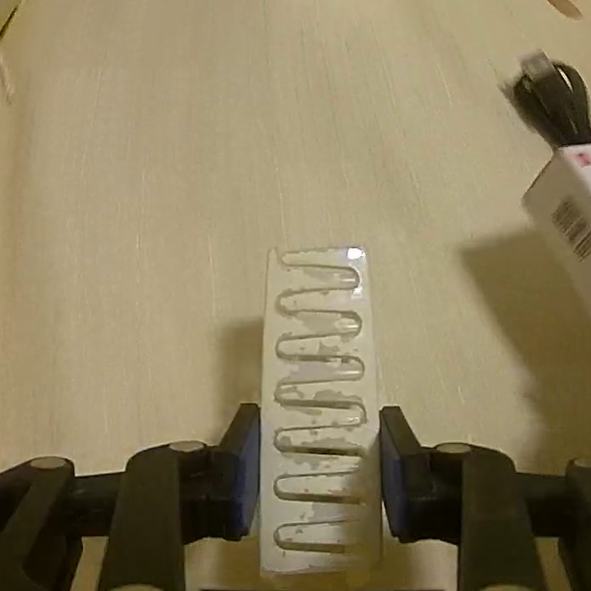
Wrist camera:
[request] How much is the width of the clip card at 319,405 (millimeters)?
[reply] 27 mm.
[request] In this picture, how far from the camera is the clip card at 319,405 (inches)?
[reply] 5.6 in.
